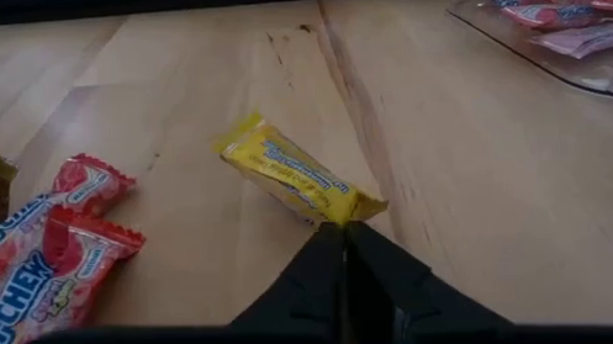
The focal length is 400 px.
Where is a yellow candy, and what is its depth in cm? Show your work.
Position in the image: (271, 162)
Edge pixels: (283, 201), (313, 159)
Size in pixels = √((313 - 283)² + (201 - 159)²) = 52 px
True size ≈ 1.5 cm
Depth = focal length · true size / size in pixels = 400 · 1.5 / 52 = 11.5 cm
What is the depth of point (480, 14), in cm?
24.2
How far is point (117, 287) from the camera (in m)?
0.108
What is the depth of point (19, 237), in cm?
11.1
